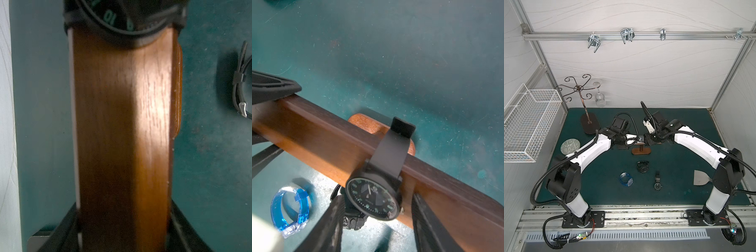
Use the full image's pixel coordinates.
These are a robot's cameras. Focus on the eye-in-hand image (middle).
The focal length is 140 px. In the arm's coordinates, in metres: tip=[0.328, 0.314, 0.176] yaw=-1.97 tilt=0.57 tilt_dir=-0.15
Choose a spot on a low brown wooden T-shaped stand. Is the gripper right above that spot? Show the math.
Low brown wooden T-shaped stand: pixel (312, 135)
Going straight down, the gripper lands at: (390, 160)
Gap right in the image ≈ -0.054 m
Gap up in the image ≈ 0.042 m
Image right, in the arm's axes = (cos(yaw), sin(yaw)) = (cos(-1.97), sin(-1.97)) = (-0.389, -0.921)
Image up, in the arm's axes = (-sin(yaw), cos(yaw)) = (0.921, -0.389)
Move = gap right * image right + gap up * image up = -0.054 * (-0.389, -0.921) + 0.042 * (0.921, -0.389) = (0.060, 0.033) m
Goal = tip + move = (0.328, 0.314) + (0.060, 0.033) = (0.388, 0.347) m
Distance to move = sqrt(0.060^2 + 0.033^2) = 0.068 m
Lined up (within 0.02 m)? 0.068 >= 0.02, so no
